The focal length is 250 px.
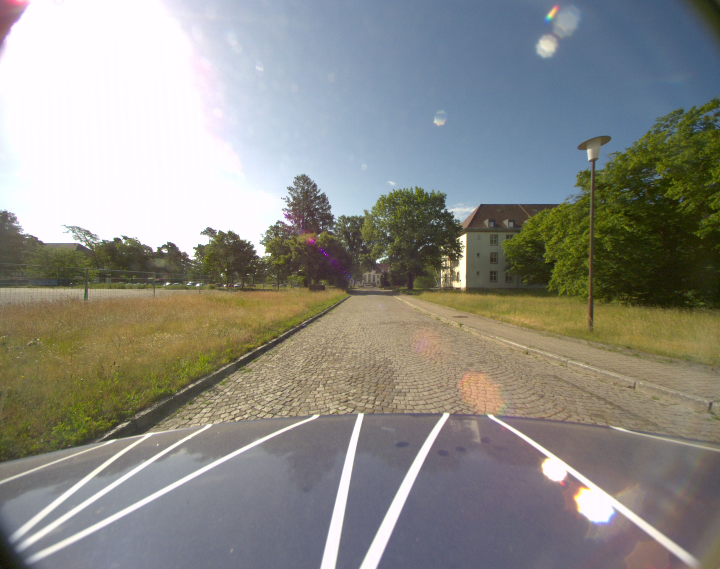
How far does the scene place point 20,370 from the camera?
386 cm

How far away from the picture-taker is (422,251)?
139ft

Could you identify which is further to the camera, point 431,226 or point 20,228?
point 20,228

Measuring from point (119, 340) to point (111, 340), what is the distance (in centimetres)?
26

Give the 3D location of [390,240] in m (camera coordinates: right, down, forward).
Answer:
(5.18, -8.18, 44.31)

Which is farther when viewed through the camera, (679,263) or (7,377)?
(679,263)

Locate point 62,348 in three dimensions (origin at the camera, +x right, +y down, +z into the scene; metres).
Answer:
(-5.51, 1.13, 4.65)

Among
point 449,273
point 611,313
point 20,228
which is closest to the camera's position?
point 611,313

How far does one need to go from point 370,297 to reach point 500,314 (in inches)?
705

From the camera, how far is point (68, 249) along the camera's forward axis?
66.2 m

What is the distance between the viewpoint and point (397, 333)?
849 centimetres

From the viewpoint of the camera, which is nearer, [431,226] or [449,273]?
[431,226]

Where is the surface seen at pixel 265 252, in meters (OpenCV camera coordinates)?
(-18.05, -6.47, 47.76)

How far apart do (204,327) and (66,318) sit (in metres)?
3.16

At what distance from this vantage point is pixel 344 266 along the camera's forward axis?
1857 inches

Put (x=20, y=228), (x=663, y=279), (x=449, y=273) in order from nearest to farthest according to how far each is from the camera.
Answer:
(x=663, y=279) < (x=449, y=273) < (x=20, y=228)

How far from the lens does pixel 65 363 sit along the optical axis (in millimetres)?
3694

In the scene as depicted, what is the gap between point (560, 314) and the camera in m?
11.1

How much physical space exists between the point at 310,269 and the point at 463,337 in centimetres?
4285

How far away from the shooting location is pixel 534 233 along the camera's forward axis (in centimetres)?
3907

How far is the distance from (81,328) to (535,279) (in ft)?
151

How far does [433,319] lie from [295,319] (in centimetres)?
675

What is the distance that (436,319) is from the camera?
42.4 ft
